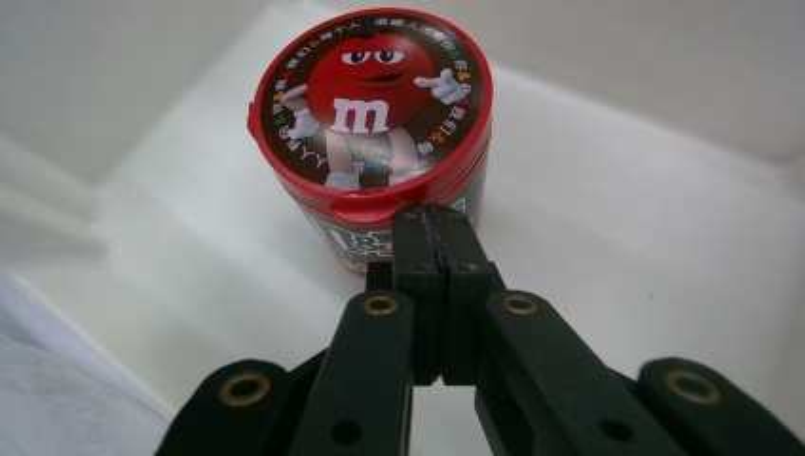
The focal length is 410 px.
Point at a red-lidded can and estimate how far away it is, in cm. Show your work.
Pixel: (371, 109)
Edges: (282, 180), (491, 76)
Size in the image = √((491 − 282)² + (180 − 76)²) = 233 px
Physical size ≈ 5.8 cm
Depth = focal length × physical size / size in the image = 410 × 5.8 / 233 = 10.2 cm
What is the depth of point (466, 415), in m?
0.140
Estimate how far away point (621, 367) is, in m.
0.141
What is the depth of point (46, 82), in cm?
16.5
